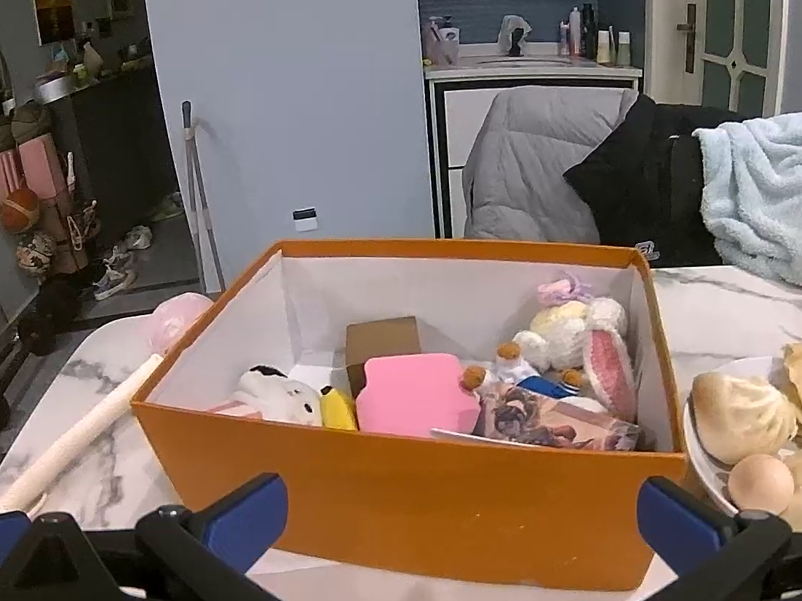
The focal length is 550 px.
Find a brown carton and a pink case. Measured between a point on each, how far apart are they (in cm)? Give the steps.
Brown carton: pixel (383, 336), depth ≈ 43.3 cm
Pink case: pixel (416, 402), depth ≈ 35.4 cm
Difference in the image plane ≈ 5.6 cm
Depth difference = 43.3 − 35.4 = 7.9 cm
Total distance = √(difference in the image plane² + depth difference²) = √(5.6² + 7.9²) = 9.7 cm
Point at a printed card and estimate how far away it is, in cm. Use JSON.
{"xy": [547, 420], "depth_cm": 29.4}
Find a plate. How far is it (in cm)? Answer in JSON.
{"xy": [707, 478], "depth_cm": 31.4}
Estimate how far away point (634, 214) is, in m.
0.83
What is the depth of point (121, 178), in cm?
256.0
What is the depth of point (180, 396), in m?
0.31
